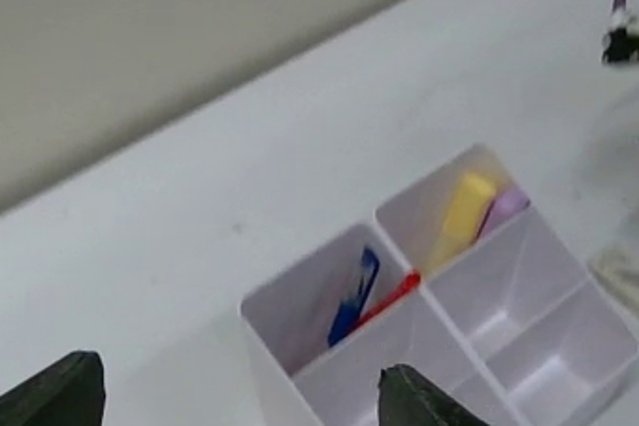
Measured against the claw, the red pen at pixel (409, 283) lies right.
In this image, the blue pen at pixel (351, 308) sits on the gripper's right.
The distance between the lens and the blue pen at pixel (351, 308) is 426 mm.
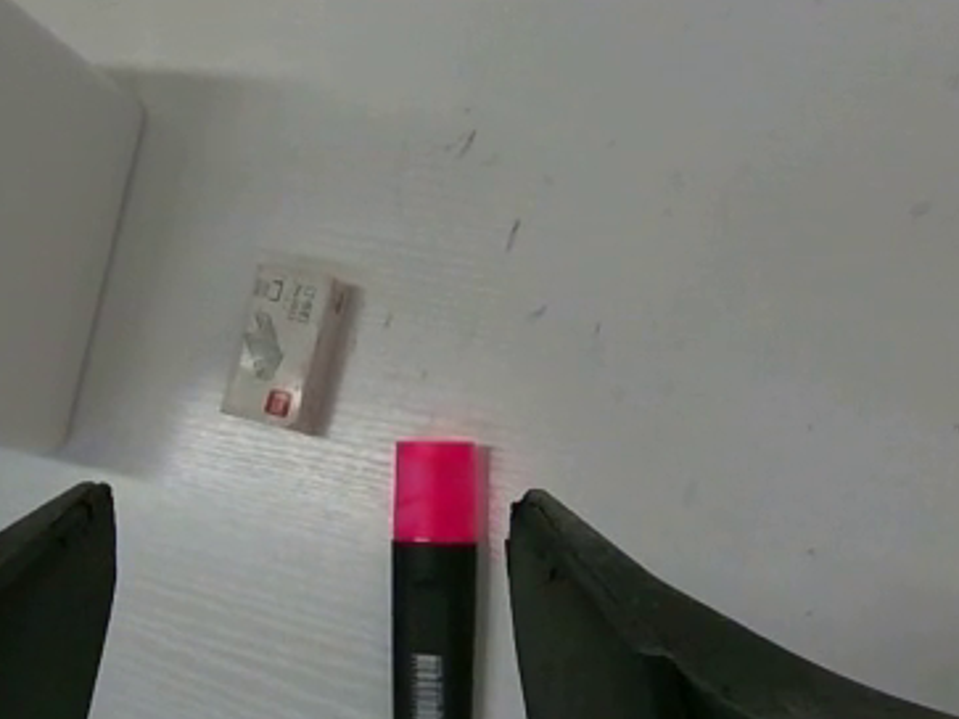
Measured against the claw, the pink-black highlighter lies right.
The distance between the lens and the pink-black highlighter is 323 mm.
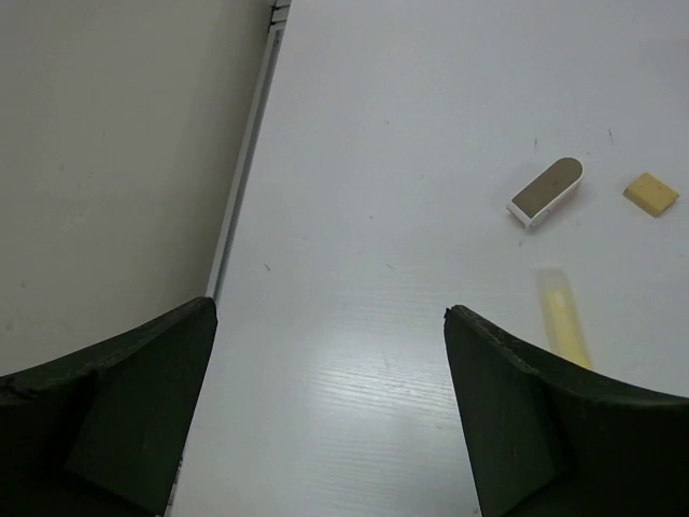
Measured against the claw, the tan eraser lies right.
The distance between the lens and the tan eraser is 347 mm.
